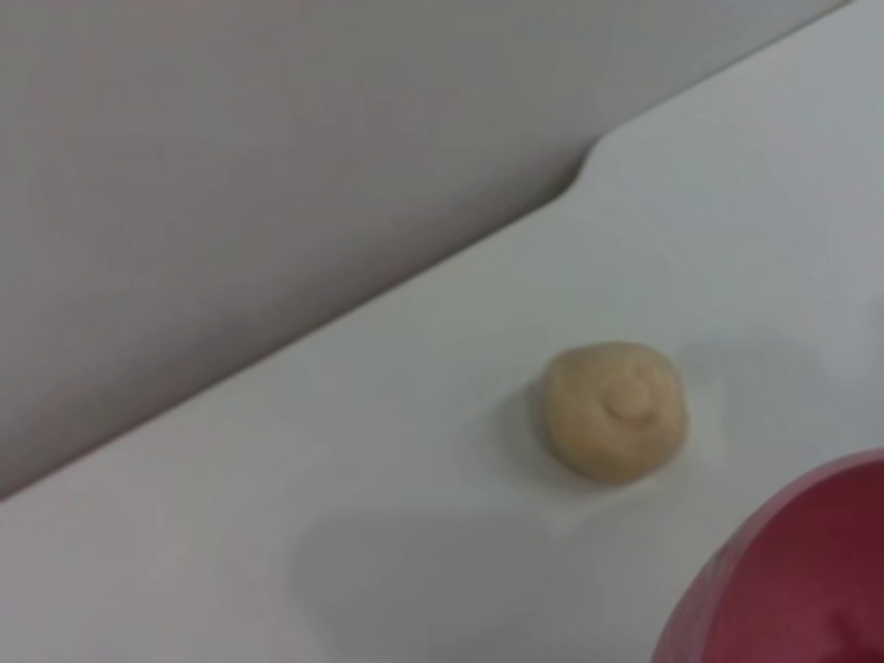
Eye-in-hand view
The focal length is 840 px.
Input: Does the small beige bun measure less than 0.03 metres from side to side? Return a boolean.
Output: False
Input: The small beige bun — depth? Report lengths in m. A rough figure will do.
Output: Around 0.33 metres
